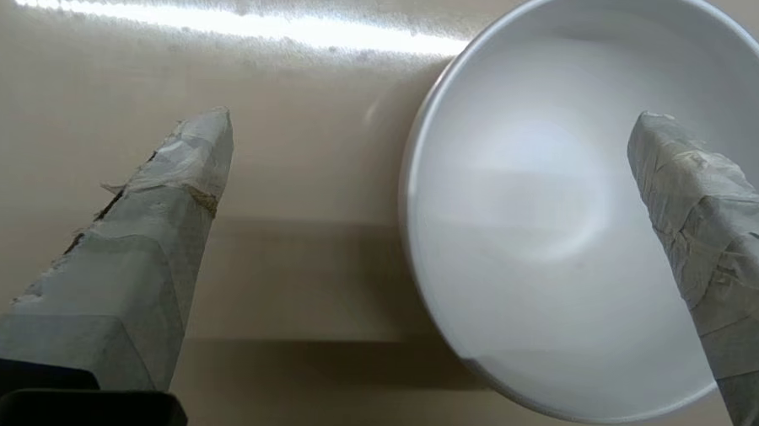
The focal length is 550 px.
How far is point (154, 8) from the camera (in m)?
0.177
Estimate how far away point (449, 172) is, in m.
0.183
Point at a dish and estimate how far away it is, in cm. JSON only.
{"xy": [563, 186], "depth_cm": 19.2}
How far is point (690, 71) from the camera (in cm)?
16.4
